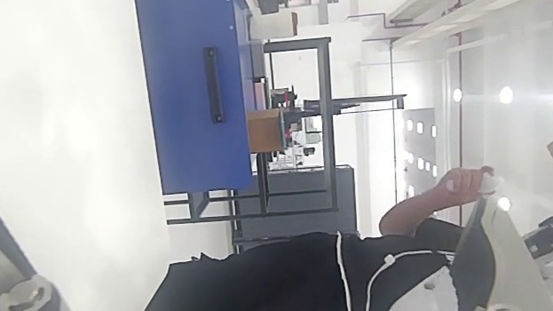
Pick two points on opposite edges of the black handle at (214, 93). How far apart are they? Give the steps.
Real size ≈ 13.9 cm
Opposite edges: (210, 46), (217, 123)
Size in the image = √((217 - 210)² + (123 - 46)²) = 77 px
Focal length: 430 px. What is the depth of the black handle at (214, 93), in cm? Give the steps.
Depth = focal length × real size / size in the image = 430 × 13.9 / 77 = 77.6 cm
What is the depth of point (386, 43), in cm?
714.8
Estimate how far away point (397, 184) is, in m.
6.750
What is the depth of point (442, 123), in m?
6.923
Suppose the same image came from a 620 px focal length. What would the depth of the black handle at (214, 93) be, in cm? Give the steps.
Depth = focal length × real size / size in the image = 620 × 13.9 / 77 = 111.9 cm
